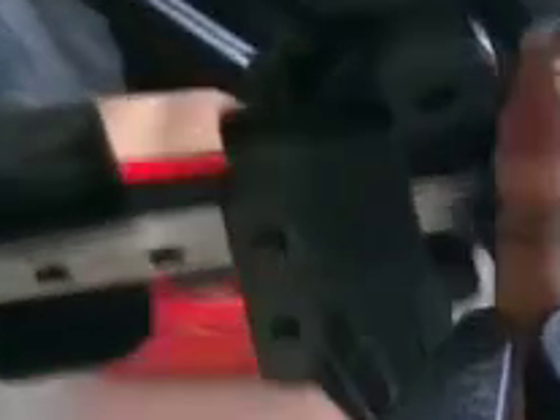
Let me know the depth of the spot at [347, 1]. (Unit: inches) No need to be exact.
6 in
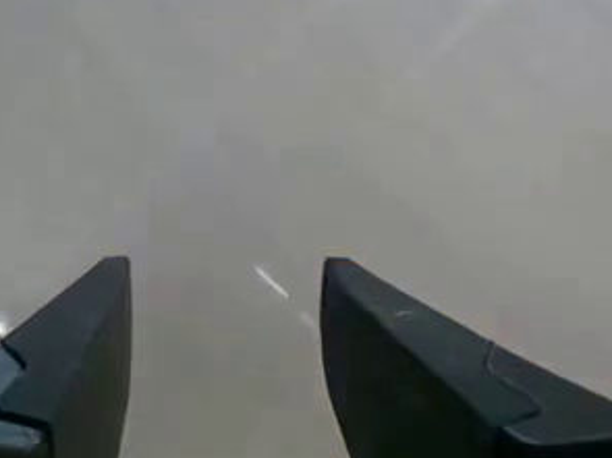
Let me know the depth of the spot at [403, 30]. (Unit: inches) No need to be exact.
8 in
